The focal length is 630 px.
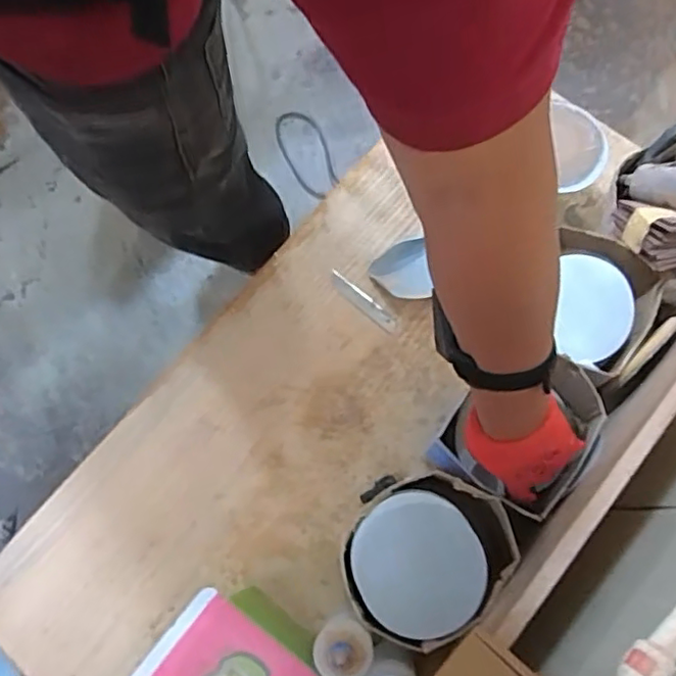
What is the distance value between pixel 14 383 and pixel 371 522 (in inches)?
37.32

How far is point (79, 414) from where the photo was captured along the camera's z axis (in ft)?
4.097

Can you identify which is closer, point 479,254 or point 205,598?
point 479,254

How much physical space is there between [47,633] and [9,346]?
2.459 feet

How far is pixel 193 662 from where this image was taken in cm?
57.4

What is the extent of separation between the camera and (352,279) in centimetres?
80.6

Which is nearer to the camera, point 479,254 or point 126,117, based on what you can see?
point 479,254

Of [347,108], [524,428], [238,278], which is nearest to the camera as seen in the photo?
[524,428]

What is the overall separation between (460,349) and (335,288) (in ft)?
1.130

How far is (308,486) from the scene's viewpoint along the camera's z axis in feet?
2.401

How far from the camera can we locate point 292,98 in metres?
1.414

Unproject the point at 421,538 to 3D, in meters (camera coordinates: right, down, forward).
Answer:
(0.080, 0.191, 0.591)

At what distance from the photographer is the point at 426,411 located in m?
0.752

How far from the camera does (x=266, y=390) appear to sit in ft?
2.516

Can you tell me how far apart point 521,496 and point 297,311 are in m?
0.350

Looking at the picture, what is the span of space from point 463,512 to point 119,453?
0.406 meters

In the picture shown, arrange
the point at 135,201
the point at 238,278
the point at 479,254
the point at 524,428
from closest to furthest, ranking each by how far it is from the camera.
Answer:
the point at 479,254
the point at 524,428
the point at 135,201
the point at 238,278

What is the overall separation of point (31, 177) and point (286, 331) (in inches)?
36.07

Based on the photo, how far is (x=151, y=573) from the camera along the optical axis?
708mm

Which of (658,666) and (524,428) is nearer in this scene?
(658,666)

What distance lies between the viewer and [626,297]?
2.220 feet

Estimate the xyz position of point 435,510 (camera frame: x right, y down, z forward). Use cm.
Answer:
(9.4, 16.5, 59.4)

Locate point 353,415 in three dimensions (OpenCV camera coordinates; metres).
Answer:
(0.020, 0.094, 0.754)
